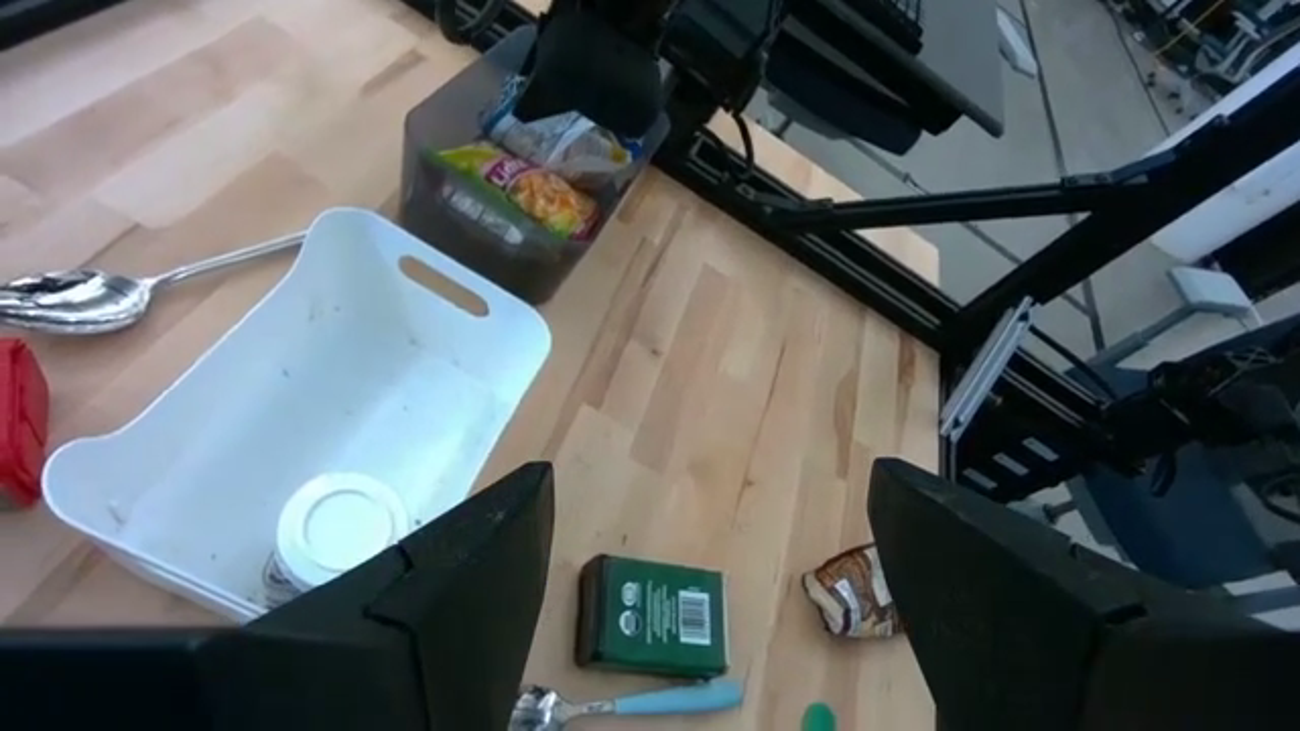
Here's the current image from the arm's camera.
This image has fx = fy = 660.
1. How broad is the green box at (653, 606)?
2.4 inches
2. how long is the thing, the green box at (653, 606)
3.4 inches
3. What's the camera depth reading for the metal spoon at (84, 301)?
12.8 inches
